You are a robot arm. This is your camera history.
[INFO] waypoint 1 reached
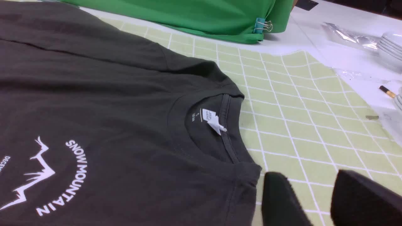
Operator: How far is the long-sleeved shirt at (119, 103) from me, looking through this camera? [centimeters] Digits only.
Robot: 36.8
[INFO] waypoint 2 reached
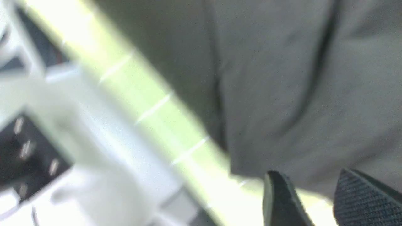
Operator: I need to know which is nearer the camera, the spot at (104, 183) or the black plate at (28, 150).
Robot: black plate at (28, 150)
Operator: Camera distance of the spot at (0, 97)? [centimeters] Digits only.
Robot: 42.4
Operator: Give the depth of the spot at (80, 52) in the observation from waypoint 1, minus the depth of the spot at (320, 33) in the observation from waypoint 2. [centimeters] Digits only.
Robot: 21.0
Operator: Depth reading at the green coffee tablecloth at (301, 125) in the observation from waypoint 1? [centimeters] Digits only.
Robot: 42.1
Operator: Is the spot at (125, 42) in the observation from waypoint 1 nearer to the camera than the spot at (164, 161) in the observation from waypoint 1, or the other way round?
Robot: spot at (164, 161) in the observation from waypoint 1
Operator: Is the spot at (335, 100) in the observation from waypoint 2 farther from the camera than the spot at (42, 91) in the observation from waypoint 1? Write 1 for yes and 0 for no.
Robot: 0
